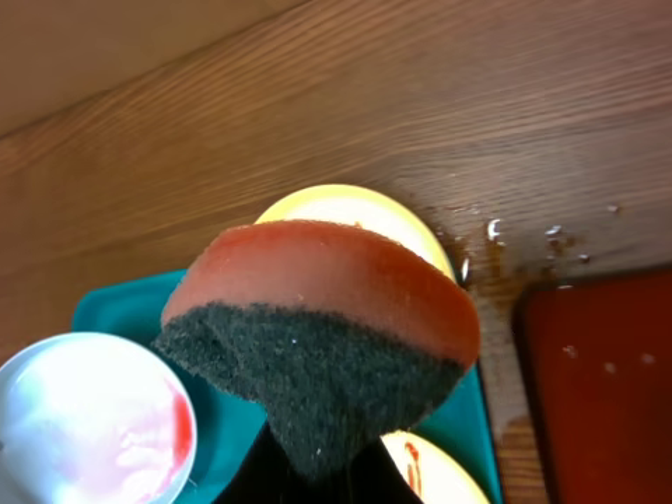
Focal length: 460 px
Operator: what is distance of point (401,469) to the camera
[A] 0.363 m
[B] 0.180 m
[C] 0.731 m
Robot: A
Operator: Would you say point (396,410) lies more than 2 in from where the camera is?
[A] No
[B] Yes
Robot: B
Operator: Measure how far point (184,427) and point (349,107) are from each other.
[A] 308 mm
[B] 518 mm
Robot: A
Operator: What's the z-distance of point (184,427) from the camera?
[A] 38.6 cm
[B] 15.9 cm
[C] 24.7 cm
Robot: A
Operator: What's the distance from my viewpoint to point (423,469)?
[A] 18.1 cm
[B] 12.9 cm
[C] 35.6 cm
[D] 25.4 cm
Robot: C
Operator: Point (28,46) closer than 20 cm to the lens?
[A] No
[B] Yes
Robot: A
